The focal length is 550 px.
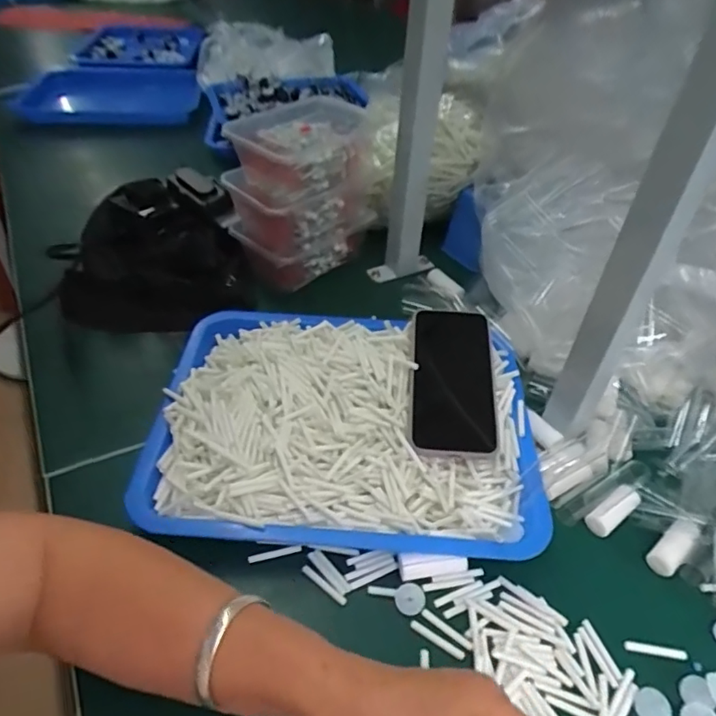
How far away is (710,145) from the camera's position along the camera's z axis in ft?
1.077

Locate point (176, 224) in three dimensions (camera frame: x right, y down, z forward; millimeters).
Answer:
(-216, -160, 654)

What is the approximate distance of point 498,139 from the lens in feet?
1.921

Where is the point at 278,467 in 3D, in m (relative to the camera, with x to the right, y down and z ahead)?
(-0.064, 0.088, 0.443)

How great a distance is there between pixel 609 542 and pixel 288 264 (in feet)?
1.381

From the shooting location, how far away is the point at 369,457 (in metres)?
0.454

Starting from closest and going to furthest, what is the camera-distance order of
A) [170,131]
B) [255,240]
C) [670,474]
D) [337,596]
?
[337,596] < [670,474] < [255,240] < [170,131]

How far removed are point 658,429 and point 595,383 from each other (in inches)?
3.72

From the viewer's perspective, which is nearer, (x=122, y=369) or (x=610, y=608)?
(x=610, y=608)

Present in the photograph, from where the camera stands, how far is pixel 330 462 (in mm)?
462

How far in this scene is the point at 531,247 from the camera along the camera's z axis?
1.761 ft

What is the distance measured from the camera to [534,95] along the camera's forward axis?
23.73 inches

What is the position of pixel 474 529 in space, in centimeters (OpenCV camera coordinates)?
(9.0, 13.2, 42.1)

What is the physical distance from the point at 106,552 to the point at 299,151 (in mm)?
399

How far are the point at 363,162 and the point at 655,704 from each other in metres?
0.549

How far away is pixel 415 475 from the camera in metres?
0.453

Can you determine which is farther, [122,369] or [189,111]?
[189,111]

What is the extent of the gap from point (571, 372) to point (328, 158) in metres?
0.326

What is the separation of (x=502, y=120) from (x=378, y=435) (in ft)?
1.256

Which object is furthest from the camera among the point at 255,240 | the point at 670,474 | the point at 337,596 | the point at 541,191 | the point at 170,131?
the point at 170,131

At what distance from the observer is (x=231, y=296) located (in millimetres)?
613

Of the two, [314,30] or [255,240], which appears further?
[314,30]

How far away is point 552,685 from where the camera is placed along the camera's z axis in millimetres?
365
